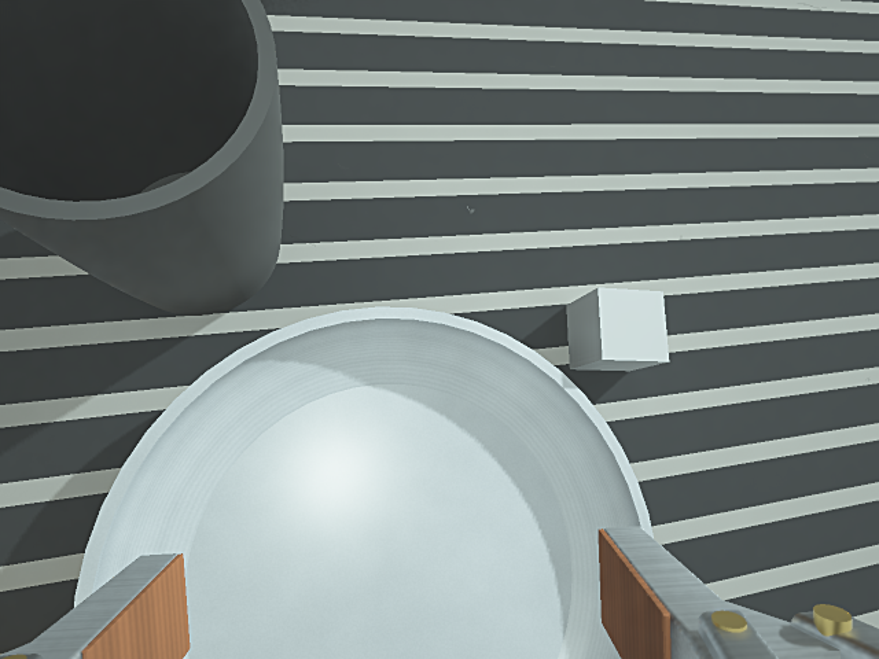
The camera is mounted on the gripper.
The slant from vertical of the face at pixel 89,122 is 4 degrees.
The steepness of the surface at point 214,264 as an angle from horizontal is 87 degrees.
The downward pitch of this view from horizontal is 73 degrees.
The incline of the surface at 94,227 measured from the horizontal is 90 degrees.
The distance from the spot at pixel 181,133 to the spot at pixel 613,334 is 0.193 m.
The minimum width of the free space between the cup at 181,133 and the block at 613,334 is 0.134 m.
